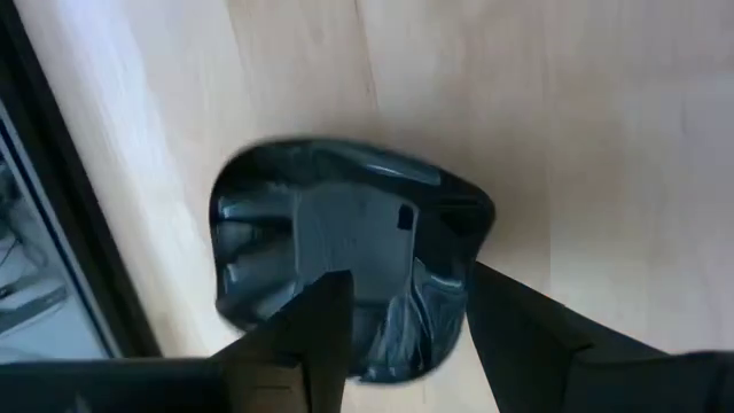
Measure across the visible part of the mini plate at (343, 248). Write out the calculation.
Real size ≈ 7.9 cm
Edge pixels: (210, 216), (465, 292)
Apparent size = √((465 − 210)² + (292 − 216)²) = 266 px
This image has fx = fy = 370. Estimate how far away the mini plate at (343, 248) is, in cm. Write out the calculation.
Depth = focal length × real size / apparent size = 370 × 7.9 / 266 = 11.0 cm
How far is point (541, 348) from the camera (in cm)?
6.5
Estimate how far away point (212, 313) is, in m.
0.182
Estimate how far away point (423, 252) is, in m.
0.100
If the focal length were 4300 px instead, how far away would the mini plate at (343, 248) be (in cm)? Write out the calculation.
Depth = focal length × real size / apparent size = 4300 × 7.9 / 266 = 127.7 cm
